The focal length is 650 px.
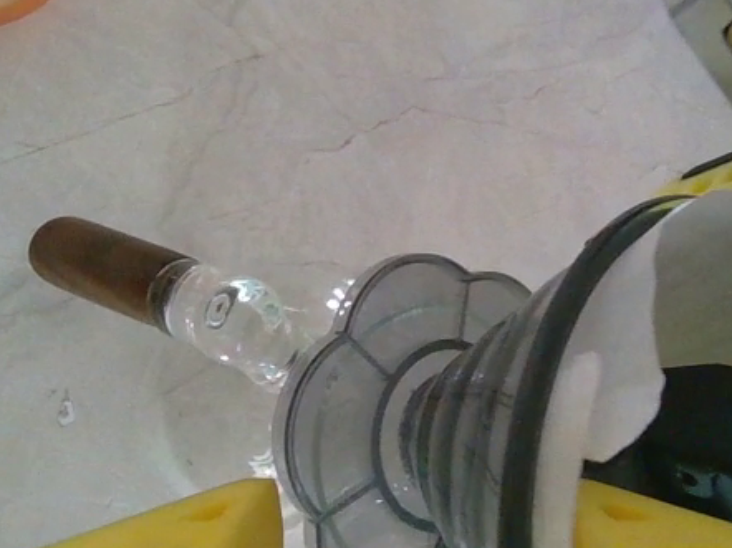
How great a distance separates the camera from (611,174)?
403 millimetres

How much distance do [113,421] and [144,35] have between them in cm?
14.7

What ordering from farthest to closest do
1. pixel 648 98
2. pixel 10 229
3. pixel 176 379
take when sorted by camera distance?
pixel 648 98, pixel 176 379, pixel 10 229

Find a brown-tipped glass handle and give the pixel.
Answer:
[138, 283]

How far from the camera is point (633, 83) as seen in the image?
424mm

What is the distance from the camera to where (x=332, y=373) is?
0.157m

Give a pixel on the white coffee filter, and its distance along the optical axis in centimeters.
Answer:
[699, 283], 11.7 centimeters

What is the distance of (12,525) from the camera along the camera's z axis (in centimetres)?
21.9

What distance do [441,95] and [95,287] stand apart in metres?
0.214

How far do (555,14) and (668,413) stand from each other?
0.346m

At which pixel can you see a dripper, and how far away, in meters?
(403, 423), 0.164 meters

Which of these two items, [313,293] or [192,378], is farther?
[313,293]

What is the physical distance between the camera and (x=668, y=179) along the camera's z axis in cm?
43.5

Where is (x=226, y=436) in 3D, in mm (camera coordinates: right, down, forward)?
(-54, 63, 258)

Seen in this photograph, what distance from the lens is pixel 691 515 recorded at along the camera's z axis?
2.93 inches

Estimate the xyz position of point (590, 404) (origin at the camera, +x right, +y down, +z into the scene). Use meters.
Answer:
(0.029, 0.017, 0.082)

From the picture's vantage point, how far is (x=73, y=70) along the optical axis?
24.2 cm

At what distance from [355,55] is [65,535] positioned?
0.230 m

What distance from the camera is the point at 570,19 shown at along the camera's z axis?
1.300ft

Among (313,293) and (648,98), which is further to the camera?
(648,98)
